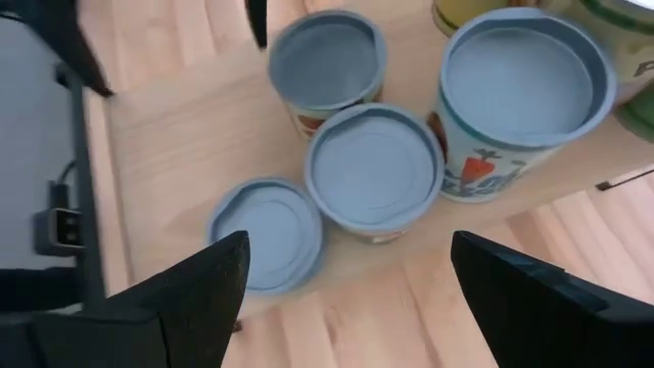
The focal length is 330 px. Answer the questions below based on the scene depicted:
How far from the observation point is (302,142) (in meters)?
0.228

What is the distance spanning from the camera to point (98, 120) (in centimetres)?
24.4

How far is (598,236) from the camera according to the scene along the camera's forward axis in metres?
0.318

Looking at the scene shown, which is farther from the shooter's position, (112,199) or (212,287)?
(112,199)

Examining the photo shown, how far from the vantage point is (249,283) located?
0.174m

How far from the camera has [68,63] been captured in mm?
144

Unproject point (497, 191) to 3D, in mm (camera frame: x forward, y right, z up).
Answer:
(182, 95, -3)

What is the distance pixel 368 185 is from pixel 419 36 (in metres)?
0.147

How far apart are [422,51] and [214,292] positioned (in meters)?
0.223

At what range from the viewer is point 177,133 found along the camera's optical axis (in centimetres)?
24.4

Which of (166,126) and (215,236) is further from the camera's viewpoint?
(166,126)

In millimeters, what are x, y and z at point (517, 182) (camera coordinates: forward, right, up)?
(202, 119, 2)

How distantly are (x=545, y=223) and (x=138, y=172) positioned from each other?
36.9 cm

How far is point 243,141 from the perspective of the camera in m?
0.234

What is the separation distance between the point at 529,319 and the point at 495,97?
9.4 centimetres

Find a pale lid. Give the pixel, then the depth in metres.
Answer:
(373, 168), 0.161 metres

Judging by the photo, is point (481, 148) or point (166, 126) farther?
point (166, 126)

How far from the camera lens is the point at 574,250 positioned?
31.7 centimetres
